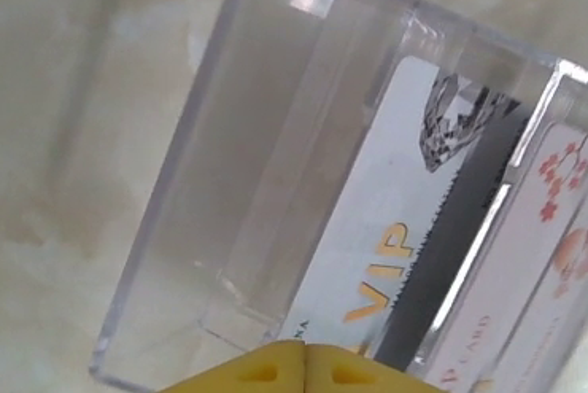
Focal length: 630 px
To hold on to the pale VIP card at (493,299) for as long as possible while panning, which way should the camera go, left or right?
Right.
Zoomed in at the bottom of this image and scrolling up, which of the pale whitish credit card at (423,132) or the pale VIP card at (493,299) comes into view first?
The pale VIP card.
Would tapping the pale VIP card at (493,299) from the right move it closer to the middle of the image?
Yes.
